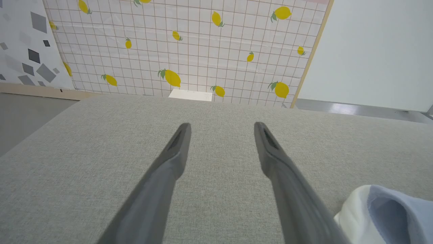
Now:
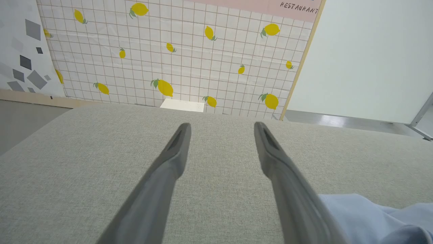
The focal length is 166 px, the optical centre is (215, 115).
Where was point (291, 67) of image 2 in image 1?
[303, 53]
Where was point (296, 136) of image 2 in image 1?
[312, 124]
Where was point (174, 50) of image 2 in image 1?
[181, 38]
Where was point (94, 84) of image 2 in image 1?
[101, 75]
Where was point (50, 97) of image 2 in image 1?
[60, 90]
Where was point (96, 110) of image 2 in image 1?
[105, 101]
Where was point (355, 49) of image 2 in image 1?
[371, 33]
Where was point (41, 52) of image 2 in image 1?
[48, 45]
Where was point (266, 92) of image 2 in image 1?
[276, 80]
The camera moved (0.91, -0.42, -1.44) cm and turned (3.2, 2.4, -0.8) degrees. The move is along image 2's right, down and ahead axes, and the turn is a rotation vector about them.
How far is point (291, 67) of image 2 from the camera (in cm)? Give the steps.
In image 1: (303, 53)
Lens distortion: small
Corrected for the turn = (303, 53) rotated by (-3.2, -2.4, 0.8) degrees = (294, 66)
Shift in x = 294 - 291 = 3 px, too small to triangulate
Depth by eye ~ 83.3 cm
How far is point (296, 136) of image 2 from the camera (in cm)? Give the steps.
In image 1: (312, 124)
Lens distortion: small
Corrected for the turn = (312, 124) rotated by (-3.2, -2.4, 0.8) degrees = (303, 134)
Shift in x = 303 - 296 = 7 px, too small to triangulate
Depth by eye ~ 36.9 cm
